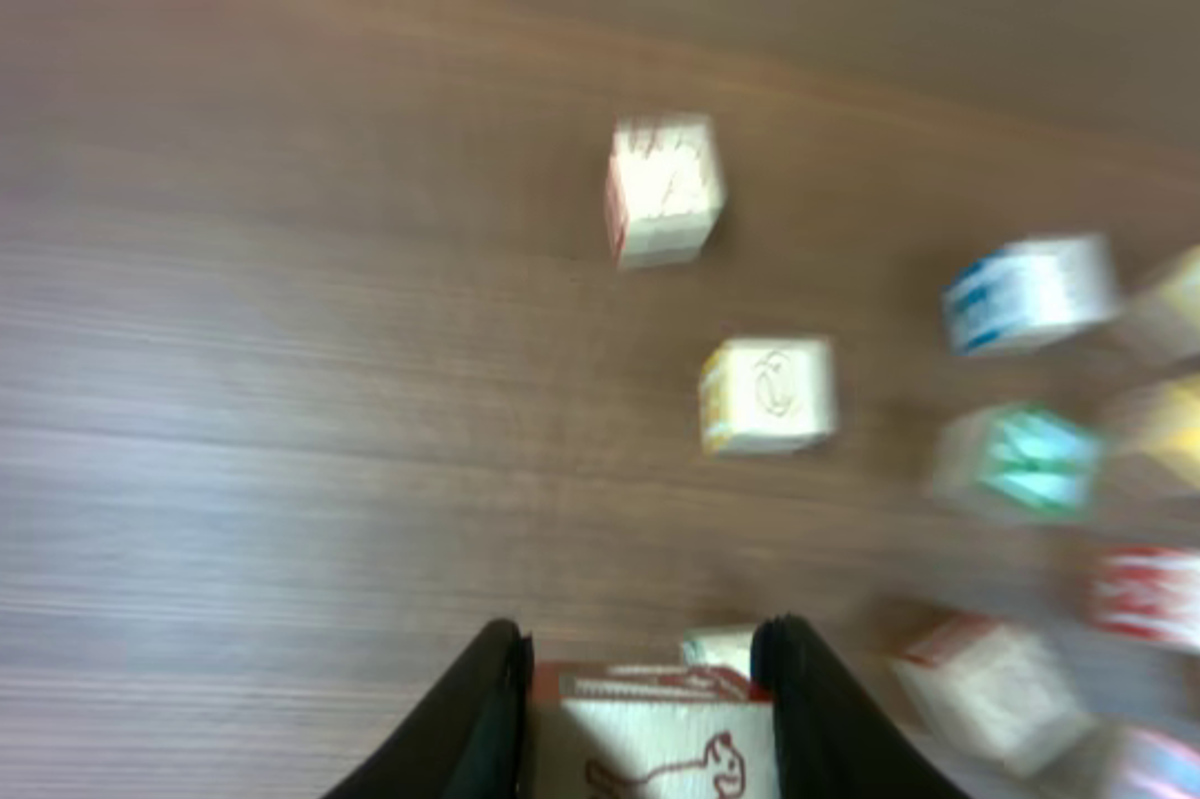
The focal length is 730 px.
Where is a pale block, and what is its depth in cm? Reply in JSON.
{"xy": [1198, 602], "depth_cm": 23.8}
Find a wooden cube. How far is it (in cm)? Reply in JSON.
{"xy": [664, 196], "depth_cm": 24.6}
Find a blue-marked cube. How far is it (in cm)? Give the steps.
Position in the image: (1036, 292)
Endpoints: (1017, 242), (1040, 347)
Size in pixels = sqrt((1040 - 1017)^2 + (347 - 242)^2) = 107 px
Actual size ≈ 3.9 cm
Depth = focal length * actual size / size in pixels = 730 * 3.9 / 107 = 26.6 cm
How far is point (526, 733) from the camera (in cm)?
8.2
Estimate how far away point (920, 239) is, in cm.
29.2
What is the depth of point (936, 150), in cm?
30.3
